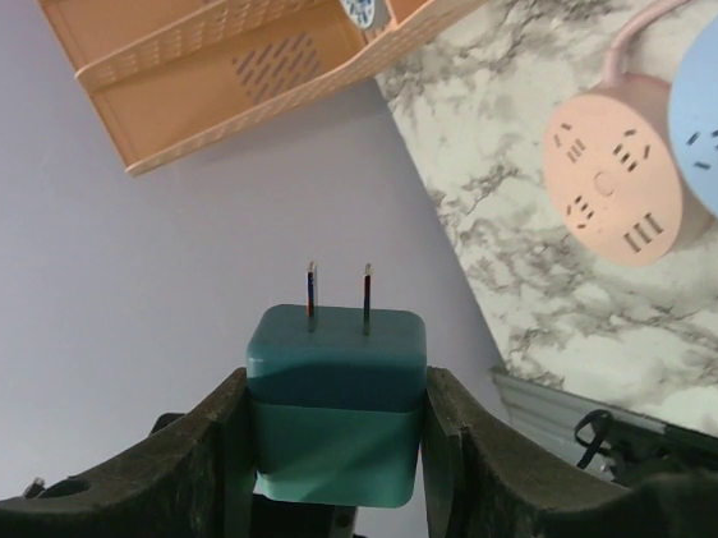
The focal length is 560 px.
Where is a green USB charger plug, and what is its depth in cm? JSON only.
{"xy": [336, 357], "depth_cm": 11.9}
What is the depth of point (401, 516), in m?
0.68
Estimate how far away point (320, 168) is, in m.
0.63
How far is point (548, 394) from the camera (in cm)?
58.4
